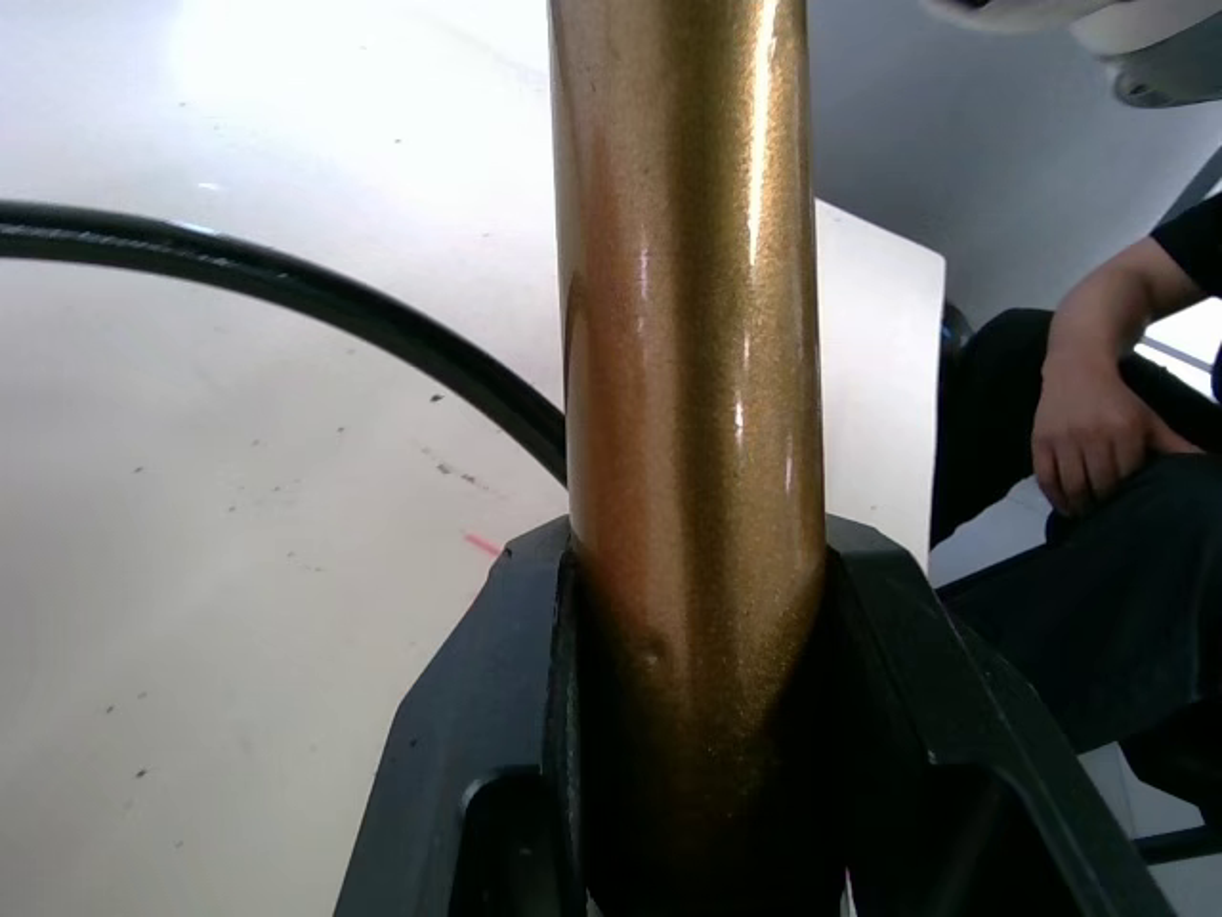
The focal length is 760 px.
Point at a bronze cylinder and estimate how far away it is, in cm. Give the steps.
Location: (680, 100)
Edges: (569, 457), (819, 448)
Size in the image = √((819 − 569)² + (457 − 448)²) = 250 px
Physical size ≈ 2.4 cm
Depth = focal length × physical size / size in the image = 760 × 2.4 / 250 = 7.3 cm
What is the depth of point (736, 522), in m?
0.07
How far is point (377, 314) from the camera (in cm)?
13.3
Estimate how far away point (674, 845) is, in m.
0.07
